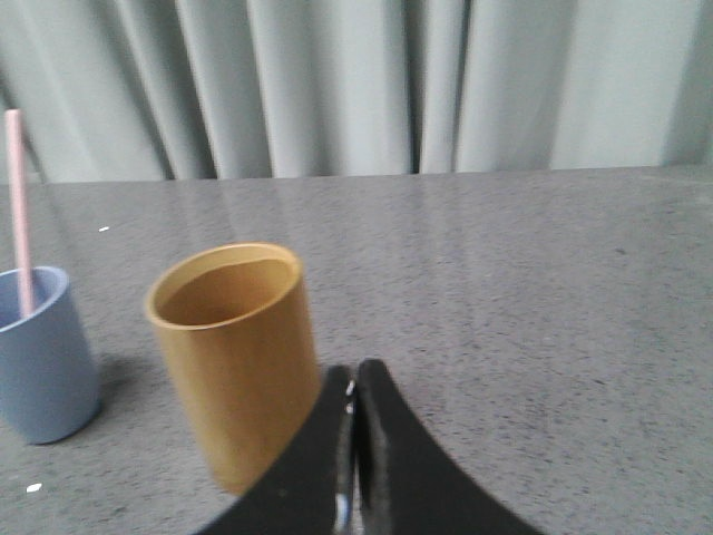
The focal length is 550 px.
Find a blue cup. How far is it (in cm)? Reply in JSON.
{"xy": [44, 357], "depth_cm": 34.3}
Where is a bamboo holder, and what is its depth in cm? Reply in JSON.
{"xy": [236, 357], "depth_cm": 27.0}
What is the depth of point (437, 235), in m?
0.562
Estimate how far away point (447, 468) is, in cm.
7.4
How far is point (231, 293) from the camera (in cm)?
33.7
